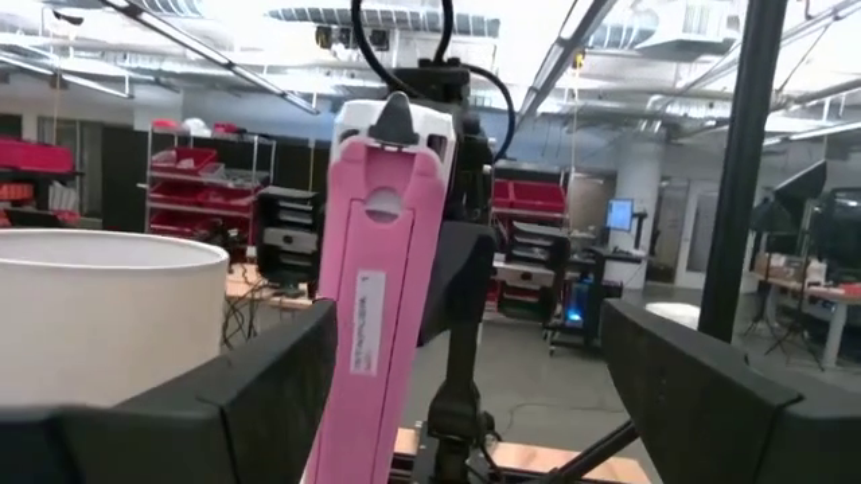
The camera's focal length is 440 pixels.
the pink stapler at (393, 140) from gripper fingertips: 76 mm
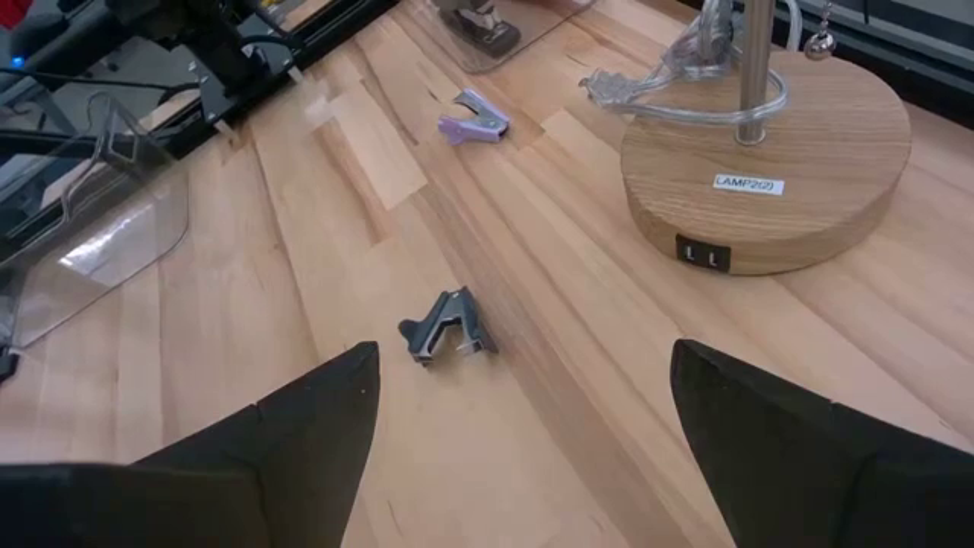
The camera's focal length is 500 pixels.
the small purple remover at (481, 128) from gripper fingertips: 316 mm
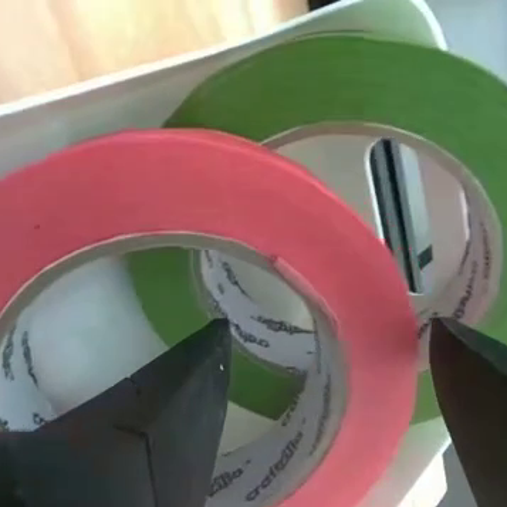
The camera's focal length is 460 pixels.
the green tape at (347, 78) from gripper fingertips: 59 mm
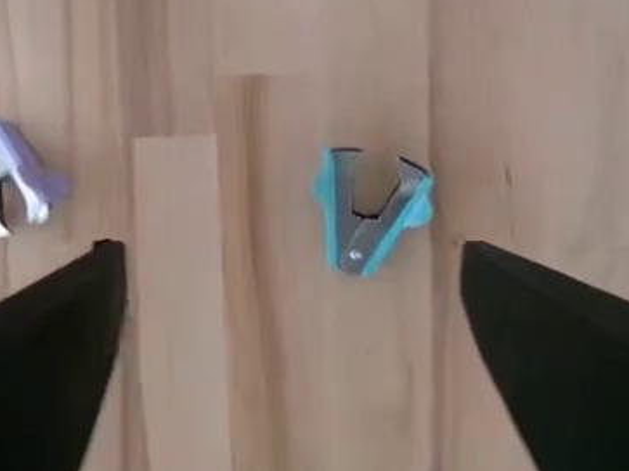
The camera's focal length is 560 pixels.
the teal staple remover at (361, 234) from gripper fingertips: 129 mm
